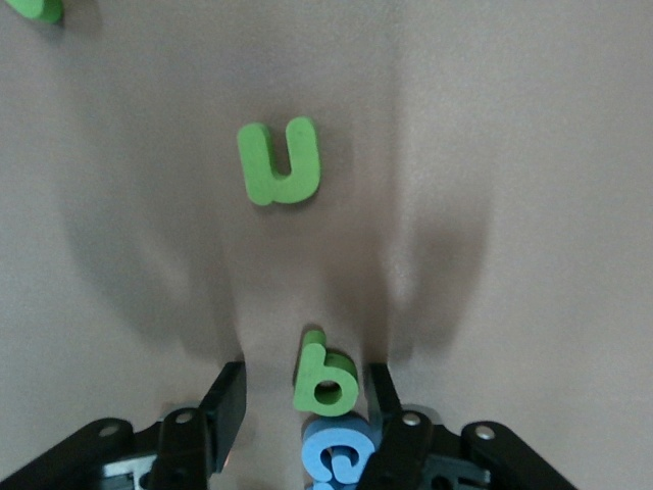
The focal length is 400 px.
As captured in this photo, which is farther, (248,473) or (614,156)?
(248,473)

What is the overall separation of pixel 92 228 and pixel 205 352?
6.0cm

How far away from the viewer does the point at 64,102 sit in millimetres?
120

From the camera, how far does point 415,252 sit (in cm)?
13.2

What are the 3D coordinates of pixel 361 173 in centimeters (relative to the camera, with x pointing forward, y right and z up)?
(12.3, 1.0, 2.4)

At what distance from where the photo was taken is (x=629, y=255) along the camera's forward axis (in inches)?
5.07

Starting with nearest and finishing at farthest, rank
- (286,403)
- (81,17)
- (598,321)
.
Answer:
(81,17), (598,321), (286,403)

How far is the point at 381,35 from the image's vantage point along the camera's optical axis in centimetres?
10.9

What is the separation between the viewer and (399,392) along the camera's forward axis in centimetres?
15.4

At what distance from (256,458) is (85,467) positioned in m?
0.090

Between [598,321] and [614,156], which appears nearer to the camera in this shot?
[614,156]

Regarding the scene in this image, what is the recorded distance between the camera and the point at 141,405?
0.163 metres

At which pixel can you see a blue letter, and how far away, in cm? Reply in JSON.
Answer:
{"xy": [337, 457], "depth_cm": 16.0}

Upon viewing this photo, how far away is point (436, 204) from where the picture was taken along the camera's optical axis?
126mm

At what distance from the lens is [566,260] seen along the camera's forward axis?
0.428 ft

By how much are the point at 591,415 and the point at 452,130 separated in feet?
0.412

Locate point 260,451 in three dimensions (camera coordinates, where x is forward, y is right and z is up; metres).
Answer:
(0.169, -0.030, -0.087)

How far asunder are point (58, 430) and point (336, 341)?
0.131m
